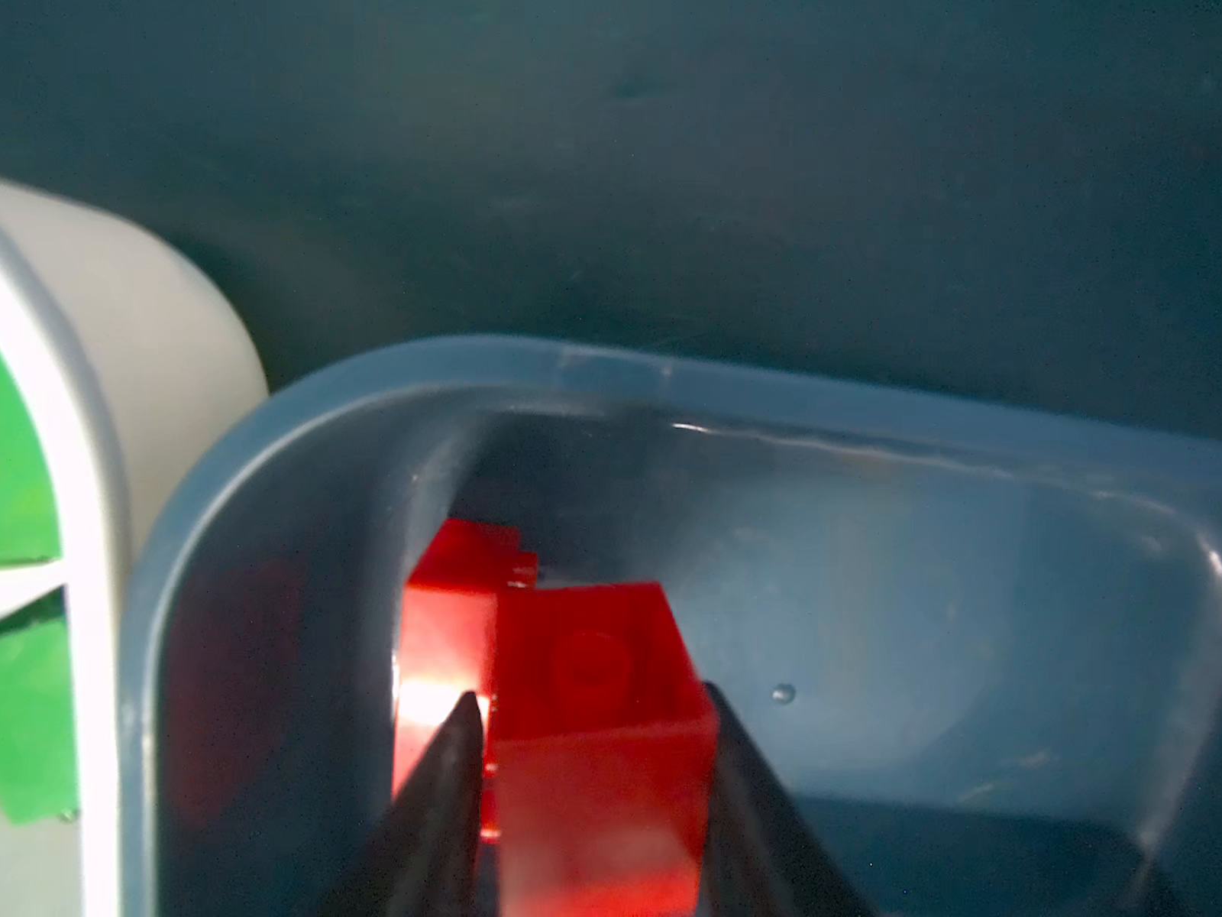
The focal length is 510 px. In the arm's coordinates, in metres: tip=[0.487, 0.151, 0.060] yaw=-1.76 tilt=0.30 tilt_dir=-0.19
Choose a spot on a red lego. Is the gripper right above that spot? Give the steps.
Red lego: at (593, 674)
Where the gripper would land: (571, 715)
Gap right in the picture ≈ 0.004 m
Gap up in the picture ≈ 0.018 m
Picture right, in the arm's axes = (cos(yaw), sin(yaw)) = (cos(-1.76), sin(-1.76)) = (-0.188, -0.982)
Picture up, in the arm's axes = (-sin(yaw), cos(yaw)) = (0.982, -0.188)
Move = gap right × picture right + gap up × picture up = 0.004 × (-0.188, -0.982) + 0.018 × (0.982, -0.188) = (0.017, -0.007) m
New position = tip + move = (0.487, 0.151) + (0.017, -0.007) = (0.504, 0.144) m
Distance to move = √(0.017² + (-0.007)²) = 0.018 m
Lined up (within 0.02 m)? 0.018 < 0.02, so yes
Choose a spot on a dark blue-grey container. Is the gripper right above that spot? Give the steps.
Dark blue-grey container: at (315, 380)
Where the gripper would land: (571, 715)
Gap right in the picture ≈ -0.030 m
Gap up in the picture ≈ 0.060 m
Picture right, in the arm's axes = (cos(yaw), sin(yaw)) = (cos(-1.76), sin(-1.76)) = (-0.188, -0.982)
Picture up, in the arm's axes = (-sin(yaw), cos(yaw)) = (0.982, -0.188)
Move = gap right × picture right + gap up × picture up = -0.030 × (-0.188, -0.982) + 0.060 × (0.982, -0.188) = (0.065, 0.018) m
New position = tip + move = (0.487, 0.151) + (0.065, 0.018) = (0.552, 0.169) m
Distance to move = √(0.065² + 0.018²) = 0.067 m
Lined up (within 0.02 m)? 0.067 ≥ 0.02, so no
